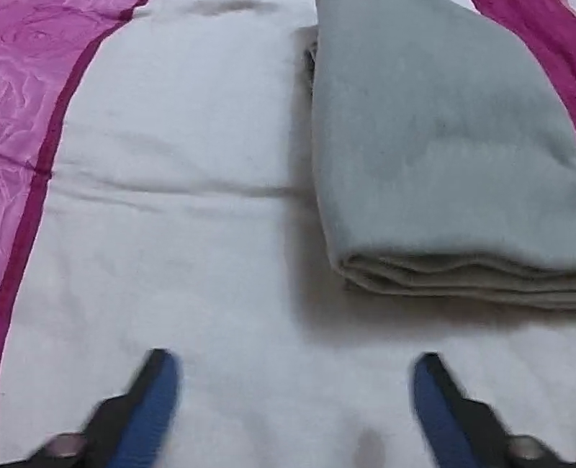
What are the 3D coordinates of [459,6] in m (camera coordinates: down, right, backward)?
(-0.143, 0.107, -0.235)

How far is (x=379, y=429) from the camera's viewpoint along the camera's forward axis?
0.137 metres

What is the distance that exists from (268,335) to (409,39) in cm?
15.7

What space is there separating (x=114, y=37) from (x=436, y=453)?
0.869ft

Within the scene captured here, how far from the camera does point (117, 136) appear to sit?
0.620ft

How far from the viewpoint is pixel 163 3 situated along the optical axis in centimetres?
27.2

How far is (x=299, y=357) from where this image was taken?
150 millimetres

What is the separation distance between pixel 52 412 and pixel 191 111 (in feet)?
0.483

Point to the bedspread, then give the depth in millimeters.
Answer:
(181, 256), 163 millimeters

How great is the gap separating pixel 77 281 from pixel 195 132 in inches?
3.46

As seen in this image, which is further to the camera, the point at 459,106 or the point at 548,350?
the point at 459,106

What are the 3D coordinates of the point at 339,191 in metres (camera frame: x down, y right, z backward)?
(-0.014, 0.017, -0.142)

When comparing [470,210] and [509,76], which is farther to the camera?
[509,76]

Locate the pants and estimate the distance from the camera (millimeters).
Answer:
[446,141], 183 millimeters

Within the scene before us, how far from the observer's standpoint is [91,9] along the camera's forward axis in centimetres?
26.4

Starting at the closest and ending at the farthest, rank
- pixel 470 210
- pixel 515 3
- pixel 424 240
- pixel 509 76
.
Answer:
pixel 424 240, pixel 470 210, pixel 509 76, pixel 515 3

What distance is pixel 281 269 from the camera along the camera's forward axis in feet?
0.551

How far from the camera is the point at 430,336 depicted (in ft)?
0.531

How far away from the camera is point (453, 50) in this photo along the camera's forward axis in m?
0.207
